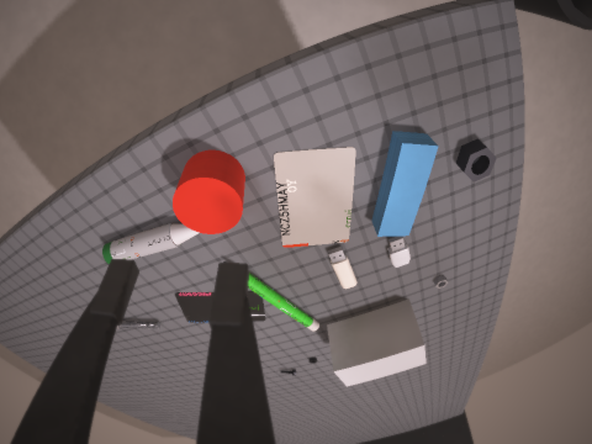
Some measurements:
Distance from camera to the marker located at (148, 242): does it exceed 330 mm? Write 1 for yes and 0 for no.
0

At what distance from the camera does the spot at (485, 132) appear in millimetres? Digits only.
199

Which one is more in the foreground, the card located at (315, 195) or the USB stick located at (398, 252)?
card

